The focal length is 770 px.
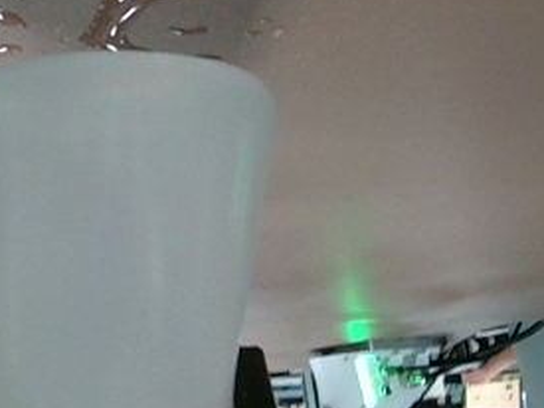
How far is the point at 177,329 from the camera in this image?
0.433ft

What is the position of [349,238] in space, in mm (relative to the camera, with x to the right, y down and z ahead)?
(48, 21, 506)

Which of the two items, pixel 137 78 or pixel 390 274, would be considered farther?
pixel 390 274

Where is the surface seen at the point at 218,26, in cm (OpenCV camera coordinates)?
(-1.5, -4.9, 20.7)

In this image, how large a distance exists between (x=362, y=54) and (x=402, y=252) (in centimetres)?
35.2

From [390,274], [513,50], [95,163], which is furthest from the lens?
[390,274]

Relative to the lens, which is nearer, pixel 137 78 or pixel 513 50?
pixel 137 78

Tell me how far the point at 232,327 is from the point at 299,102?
13.8 cm

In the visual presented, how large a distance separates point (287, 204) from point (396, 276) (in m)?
0.297

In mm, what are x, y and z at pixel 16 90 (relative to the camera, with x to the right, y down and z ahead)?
(-44, -19, 127)

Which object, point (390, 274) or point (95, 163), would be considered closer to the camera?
point (95, 163)

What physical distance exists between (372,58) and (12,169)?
0.462 feet

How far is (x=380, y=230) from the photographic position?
0.489m

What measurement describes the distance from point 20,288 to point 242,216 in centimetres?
4.1

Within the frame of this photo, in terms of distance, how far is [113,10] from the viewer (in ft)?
0.626

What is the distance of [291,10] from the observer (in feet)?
0.669

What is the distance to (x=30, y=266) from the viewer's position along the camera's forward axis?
0.421ft

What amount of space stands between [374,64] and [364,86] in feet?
0.059

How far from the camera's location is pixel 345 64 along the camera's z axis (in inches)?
9.53

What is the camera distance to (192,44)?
0.215m

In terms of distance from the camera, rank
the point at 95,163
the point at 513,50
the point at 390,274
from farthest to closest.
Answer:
1. the point at 390,274
2. the point at 513,50
3. the point at 95,163

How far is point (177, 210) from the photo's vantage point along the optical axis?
0.427 feet

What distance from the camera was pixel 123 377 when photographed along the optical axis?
0.129m
